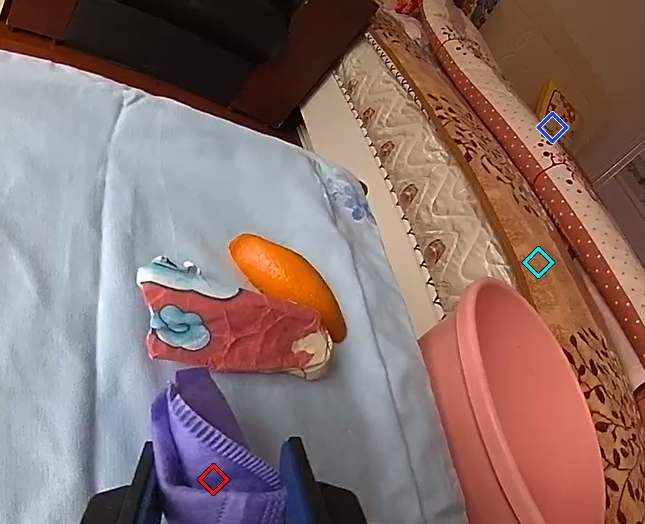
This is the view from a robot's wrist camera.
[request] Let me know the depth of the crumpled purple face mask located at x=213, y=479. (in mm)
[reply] 101
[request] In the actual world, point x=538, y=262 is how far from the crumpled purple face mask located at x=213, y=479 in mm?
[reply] 700
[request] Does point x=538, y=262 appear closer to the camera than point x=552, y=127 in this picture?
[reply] yep
